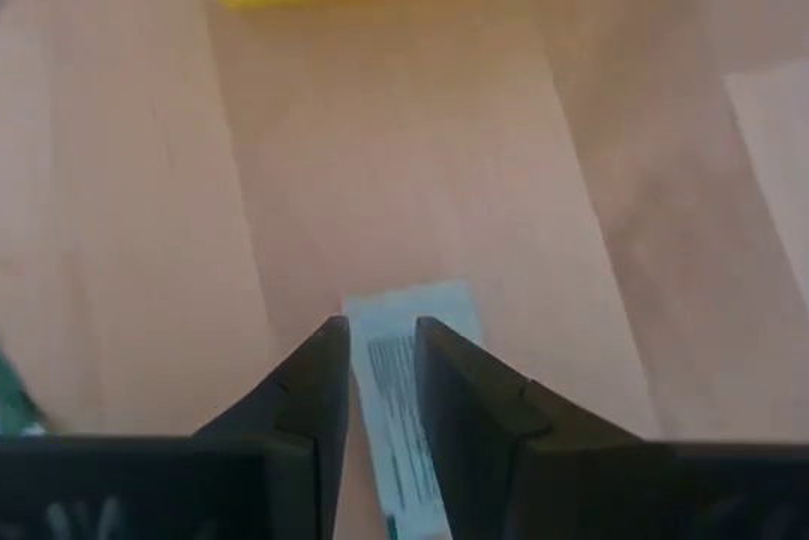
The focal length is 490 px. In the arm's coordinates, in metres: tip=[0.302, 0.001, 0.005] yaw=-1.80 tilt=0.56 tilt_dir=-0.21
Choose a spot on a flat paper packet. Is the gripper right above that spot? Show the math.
Flat paper packet: at (400, 393)
Going straight down, the gripper lands at: (378, 352)
Error right in the image ≈ 0.005 m
Error up in the image ≈ -0.010 m
Image right, in the arm's axes = (cos(yaw), sin(yaw)) = (cos(-1.80), sin(-1.80)) = (-0.227, -0.974)
Image up, in the arm's axes = (-sin(yaw), cos(yaw)) = (0.974, -0.227)
Move = error right × image right + error up × image up = 0.005 × (-0.227, -0.974) + (-0.010) × (0.974, -0.227) = (-0.011, -0.003) m
Target = tip + move = (0.302, 0.001) + (-0.011, -0.003) = (0.291, -0.002) m
Distance to move = √((-0.011)² + (-0.003)²) = 0.011 m
Lined up (within 0.02 m)? 0.011 < 0.02, so yes
